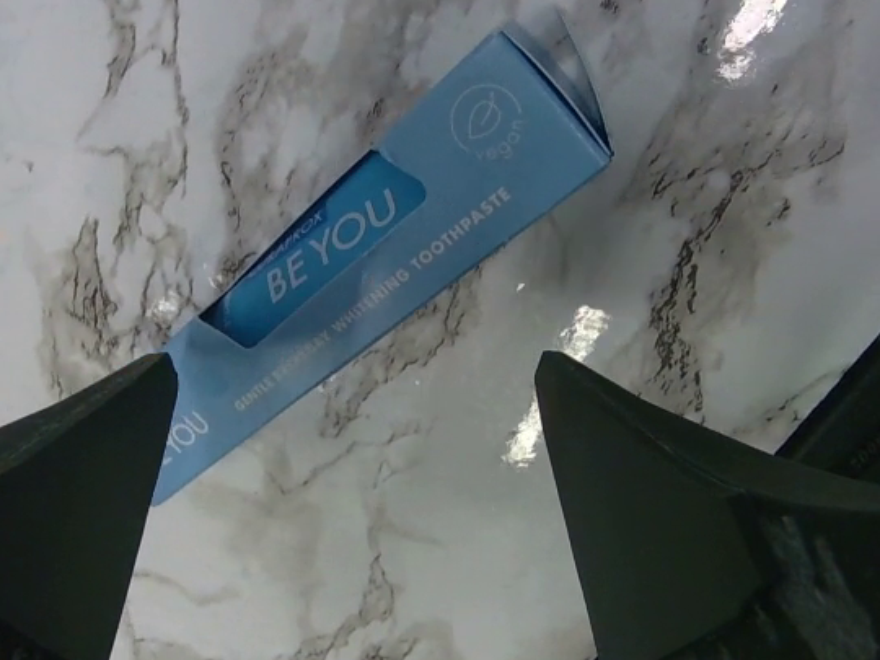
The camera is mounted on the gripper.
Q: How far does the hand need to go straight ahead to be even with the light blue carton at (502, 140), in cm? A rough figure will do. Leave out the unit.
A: 2
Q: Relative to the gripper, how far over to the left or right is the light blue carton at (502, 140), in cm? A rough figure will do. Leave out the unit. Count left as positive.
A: -3
